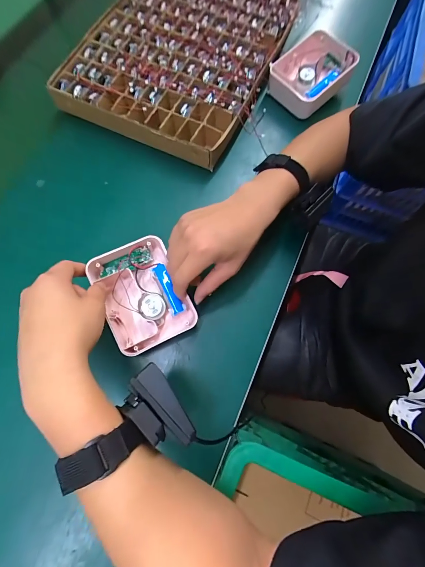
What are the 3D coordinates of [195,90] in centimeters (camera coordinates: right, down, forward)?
(-2.8, -30.8, 43.4)

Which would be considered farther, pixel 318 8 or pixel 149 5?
pixel 318 8

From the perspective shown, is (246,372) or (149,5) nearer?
(246,372)

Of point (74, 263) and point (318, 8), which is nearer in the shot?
point (74, 263)

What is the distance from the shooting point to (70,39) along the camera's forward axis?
2.743ft

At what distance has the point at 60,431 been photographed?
200 millimetres

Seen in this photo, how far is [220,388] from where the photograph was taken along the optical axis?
35.2 cm

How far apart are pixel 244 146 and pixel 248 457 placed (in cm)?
44.2

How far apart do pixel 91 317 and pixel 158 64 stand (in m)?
0.437

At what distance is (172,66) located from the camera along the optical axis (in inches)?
17.78

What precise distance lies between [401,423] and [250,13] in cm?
68.6

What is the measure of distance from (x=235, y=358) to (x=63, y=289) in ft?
0.741

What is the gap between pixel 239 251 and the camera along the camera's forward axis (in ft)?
0.983

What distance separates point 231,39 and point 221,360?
21.39 inches

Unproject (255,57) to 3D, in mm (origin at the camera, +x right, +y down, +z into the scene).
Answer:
(74, -393, 473)

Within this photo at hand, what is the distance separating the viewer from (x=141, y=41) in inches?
18.21

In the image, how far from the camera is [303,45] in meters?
0.474

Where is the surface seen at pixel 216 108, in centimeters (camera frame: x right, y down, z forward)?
(0.6, -27.1, 42.2)

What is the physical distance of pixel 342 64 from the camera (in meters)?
0.479

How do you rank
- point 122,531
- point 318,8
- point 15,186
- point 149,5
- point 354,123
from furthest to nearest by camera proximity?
1. point 318,8
2. point 149,5
3. point 15,186
4. point 354,123
5. point 122,531

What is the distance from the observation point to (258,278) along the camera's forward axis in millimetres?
402

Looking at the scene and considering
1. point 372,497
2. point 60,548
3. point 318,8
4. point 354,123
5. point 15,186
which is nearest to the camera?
point 372,497

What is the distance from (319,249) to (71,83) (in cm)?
55.3
